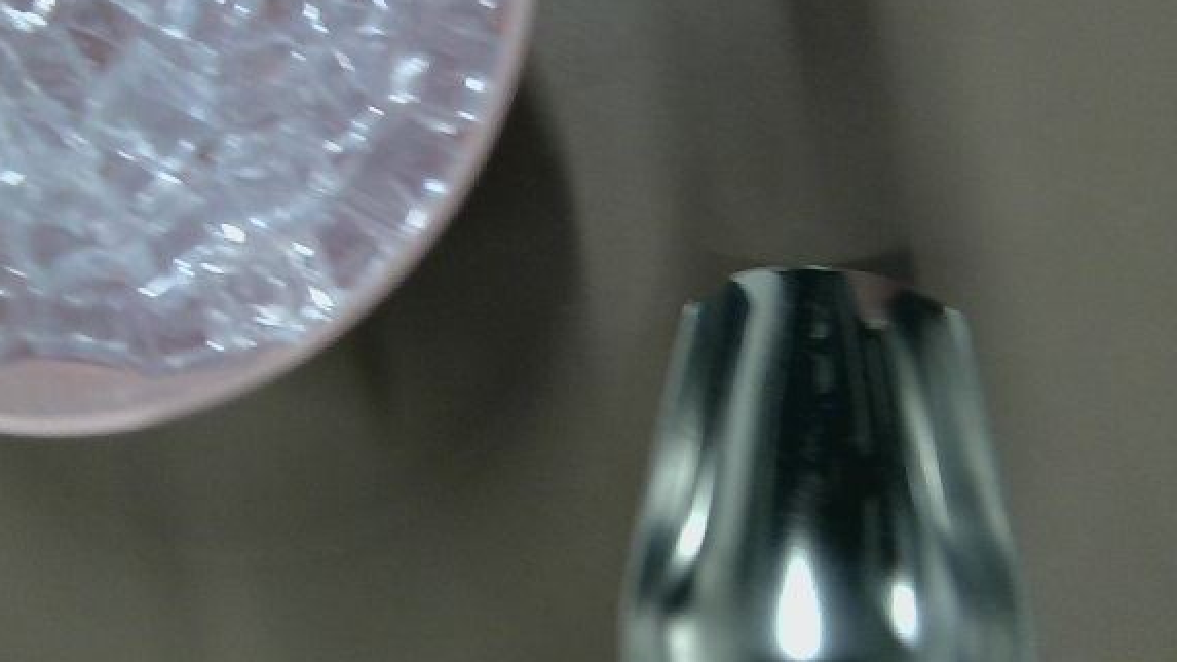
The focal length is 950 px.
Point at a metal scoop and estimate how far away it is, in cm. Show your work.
Pixel: (828, 632)
Edges: (635, 539), (1009, 539)
Apparent size = 1009 - 635 = 374 px
Actual size ≈ 10.2 cm
Depth = focal length · actual size / apparent size = 950 · 10.2 / 374 = 25.9 cm
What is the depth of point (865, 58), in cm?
27.8
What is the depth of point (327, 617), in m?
0.30
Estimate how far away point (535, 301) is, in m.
0.29
